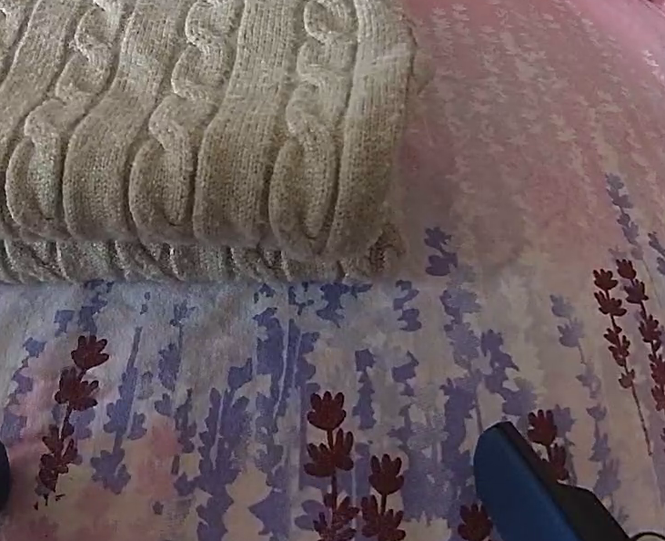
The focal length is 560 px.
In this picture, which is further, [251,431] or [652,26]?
[652,26]

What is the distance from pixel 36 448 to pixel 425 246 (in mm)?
110

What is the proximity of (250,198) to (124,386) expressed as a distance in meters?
0.051

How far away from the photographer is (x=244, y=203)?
10.9 centimetres

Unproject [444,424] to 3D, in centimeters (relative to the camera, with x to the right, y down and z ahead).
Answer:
(2.6, 3.4, 12.2)

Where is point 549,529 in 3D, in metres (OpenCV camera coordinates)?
(0.038, 0.043, 0.082)

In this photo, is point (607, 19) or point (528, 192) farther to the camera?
point (607, 19)

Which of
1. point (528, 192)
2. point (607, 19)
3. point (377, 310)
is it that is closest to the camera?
point (377, 310)

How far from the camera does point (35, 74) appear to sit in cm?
11.3

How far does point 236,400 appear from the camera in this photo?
119 millimetres

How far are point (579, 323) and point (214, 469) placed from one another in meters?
0.102

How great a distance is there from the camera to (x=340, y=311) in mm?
137

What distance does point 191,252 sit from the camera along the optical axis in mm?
125

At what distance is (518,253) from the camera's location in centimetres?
15.5

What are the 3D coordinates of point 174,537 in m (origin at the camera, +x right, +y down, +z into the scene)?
(-0.030, 0.054, 0.099)

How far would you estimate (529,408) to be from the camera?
127mm

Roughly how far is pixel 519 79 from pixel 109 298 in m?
0.177

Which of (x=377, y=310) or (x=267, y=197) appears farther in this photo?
(x=377, y=310)

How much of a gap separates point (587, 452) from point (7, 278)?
0.490 feet

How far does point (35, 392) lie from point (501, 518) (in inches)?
4.12

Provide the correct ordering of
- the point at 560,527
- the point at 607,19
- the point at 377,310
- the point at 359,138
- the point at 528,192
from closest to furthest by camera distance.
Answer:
the point at 560,527 < the point at 359,138 < the point at 377,310 < the point at 528,192 < the point at 607,19

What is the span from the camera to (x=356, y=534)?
105mm

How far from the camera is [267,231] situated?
11.3 cm
